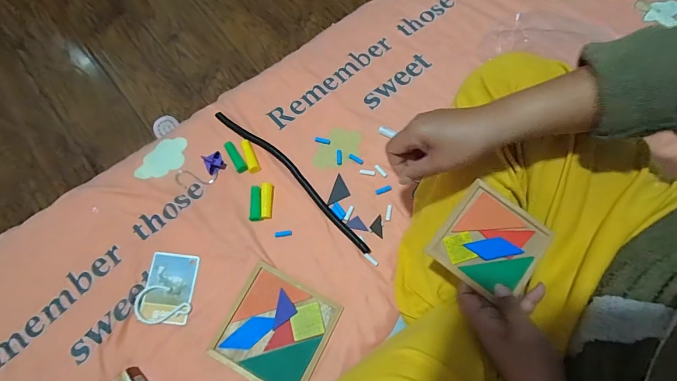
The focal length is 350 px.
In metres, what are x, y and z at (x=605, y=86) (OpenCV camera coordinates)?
(0.240, -0.093, 0.315)

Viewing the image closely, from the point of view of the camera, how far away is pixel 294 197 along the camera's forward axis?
0.576 metres

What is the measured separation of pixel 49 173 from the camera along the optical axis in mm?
1090

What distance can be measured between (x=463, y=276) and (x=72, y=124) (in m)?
1.300

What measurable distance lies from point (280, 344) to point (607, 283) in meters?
0.404

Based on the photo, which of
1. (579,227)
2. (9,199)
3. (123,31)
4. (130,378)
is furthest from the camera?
(123,31)

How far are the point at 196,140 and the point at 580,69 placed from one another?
1.814 ft

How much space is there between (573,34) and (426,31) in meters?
0.286

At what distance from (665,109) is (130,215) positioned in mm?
681

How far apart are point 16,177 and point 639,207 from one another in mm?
1504

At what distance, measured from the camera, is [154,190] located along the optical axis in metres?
0.577

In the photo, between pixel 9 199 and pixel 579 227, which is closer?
pixel 579 227

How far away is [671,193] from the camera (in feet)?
1.327

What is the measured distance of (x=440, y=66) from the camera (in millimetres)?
662

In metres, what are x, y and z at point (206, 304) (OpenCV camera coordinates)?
(-0.199, 0.171, 0.529)

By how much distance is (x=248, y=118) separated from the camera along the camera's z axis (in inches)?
24.22

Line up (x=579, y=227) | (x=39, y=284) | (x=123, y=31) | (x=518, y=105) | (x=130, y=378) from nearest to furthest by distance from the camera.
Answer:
(x=518, y=105) → (x=579, y=227) → (x=130, y=378) → (x=39, y=284) → (x=123, y=31)

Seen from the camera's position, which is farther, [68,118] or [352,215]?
[68,118]

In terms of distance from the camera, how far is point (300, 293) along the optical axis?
526 millimetres

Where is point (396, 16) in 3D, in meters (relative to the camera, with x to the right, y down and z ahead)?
(0.114, -0.345, 0.698)

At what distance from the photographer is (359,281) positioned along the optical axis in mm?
534

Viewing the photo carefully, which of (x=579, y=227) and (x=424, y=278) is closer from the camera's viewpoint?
(x=579, y=227)

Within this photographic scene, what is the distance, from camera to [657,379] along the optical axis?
0.262m
